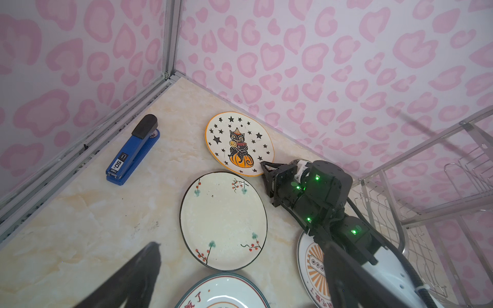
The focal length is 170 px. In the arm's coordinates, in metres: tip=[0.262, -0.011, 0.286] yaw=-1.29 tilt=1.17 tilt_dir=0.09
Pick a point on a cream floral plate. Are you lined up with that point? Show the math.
Cream floral plate: pixel (223, 217)
Spot straight below the gripper: (172, 284)
Gap right in the picture ≈ 0.084 m
Gap up in the picture ≈ 0.116 m
Picture right, in the arm's axes = (cos(yaw), sin(yaw)) = (cos(-1.29), sin(-1.29)) = (0.277, -0.961)
Picture up, in the arm's axes = (-sin(yaw), cos(yaw)) = (0.961, 0.277)
Move = gap right * picture right + gap up * picture up = 0.084 * (0.277, -0.961) + 0.116 * (0.961, 0.277) = (0.135, -0.049) m
Target = tip + move = (0.262, -0.011) + (0.135, -0.049) = (0.397, -0.060) m
Length of the move = sqrt(0.135^2 + (-0.049)^2) = 0.144 m
Lined up (within 0.02 m)? 0.144 >= 0.02, so no
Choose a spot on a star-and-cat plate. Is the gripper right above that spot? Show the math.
Star-and-cat plate: pixel (238, 141)
Spot straight below the gripper: (172, 284)
Gap right in the picture ≈ 0.119 m
Gap up in the picture ≈ 0.333 m
Picture right, in the arm's axes = (cos(yaw), sin(yaw)) = (cos(-1.29), sin(-1.29)) = (0.277, -0.961)
Picture up, in the arm's axes = (-sin(yaw), cos(yaw)) = (0.961, 0.277)
Move = gap right * picture right + gap up * picture up = 0.119 * (0.277, -0.961) + 0.333 * (0.961, 0.277) = (0.353, -0.022) m
Target = tip + move = (0.262, -0.011) + (0.353, -0.022) = (0.615, -0.033) m
Length of the move = sqrt(0.353^2 + (-0.022)^2) = 0.354 m
Lined up (within 0.02 m)? 0.354 >= 0.02, so no
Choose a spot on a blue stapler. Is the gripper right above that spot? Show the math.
Blue stapler: pixel (132, 153)
Spot straight below the gripper: (172, 284)
Gap right in the picture ≈ -0.125 m
Gap up in the picture ≈ 0.196 m
Picture right, in the arm's axes = (cos(yaw), sin(yaw)) = (cos(-1.29), sin(-1.29)) = (0.277, -0.961)
Picture up, in the arm's axes = (-sin(yaw), cos(yaw)) = (0.961, 0.277)
Move = gap right * picture right + gap up * picture up = -0.125 * (0.277, -0.961) + 0.196 * (0.961, 0.277) = (0.154, 0.174) m
Target = tip + move = (0.262, -0.011) + (0.154, 0.174) = (0.416, 0.163) m
Length of the move = sqrt(0.154^2 + 0.174^2) = 0.232 m
Lined up (within 0.02 m)? 0.232 >= 0.02, so no
